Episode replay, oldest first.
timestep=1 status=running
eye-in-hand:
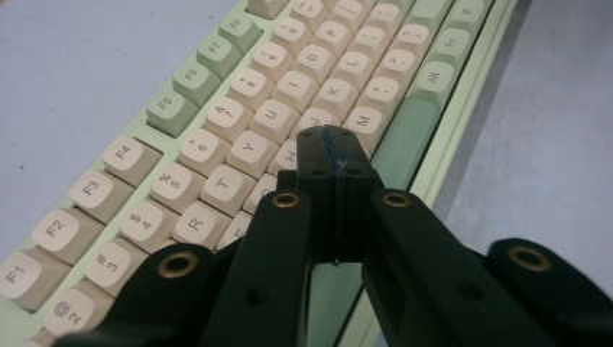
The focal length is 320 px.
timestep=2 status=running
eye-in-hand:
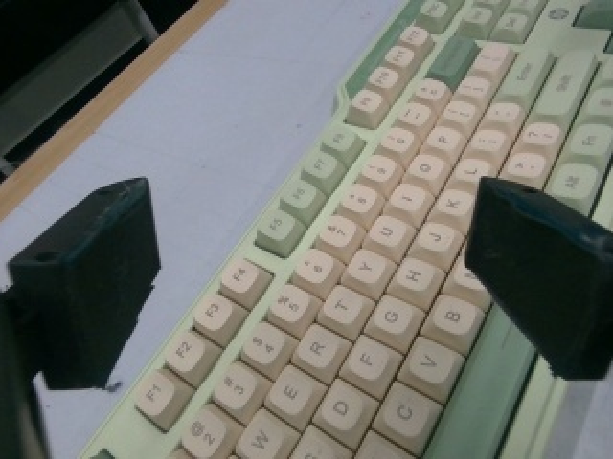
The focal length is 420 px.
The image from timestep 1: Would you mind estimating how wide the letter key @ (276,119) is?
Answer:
About 1.7 cm across.
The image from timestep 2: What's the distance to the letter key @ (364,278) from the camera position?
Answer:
16.7 cm from the camera.
